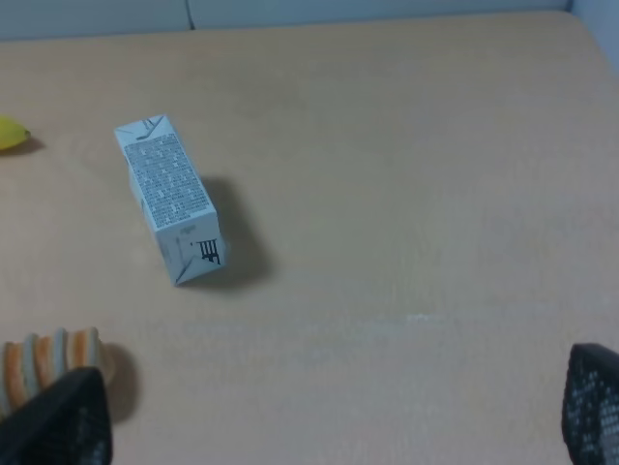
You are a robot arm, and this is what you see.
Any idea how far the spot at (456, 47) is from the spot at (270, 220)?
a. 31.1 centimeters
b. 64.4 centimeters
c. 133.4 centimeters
a
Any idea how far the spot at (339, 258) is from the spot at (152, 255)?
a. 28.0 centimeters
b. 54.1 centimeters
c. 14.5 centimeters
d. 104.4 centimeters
c
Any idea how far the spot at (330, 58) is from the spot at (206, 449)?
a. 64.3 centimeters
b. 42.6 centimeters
b
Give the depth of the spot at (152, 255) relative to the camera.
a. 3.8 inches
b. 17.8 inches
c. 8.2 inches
b
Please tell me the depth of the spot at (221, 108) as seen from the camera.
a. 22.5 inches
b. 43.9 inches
a
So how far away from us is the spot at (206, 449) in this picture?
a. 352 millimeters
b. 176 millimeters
a
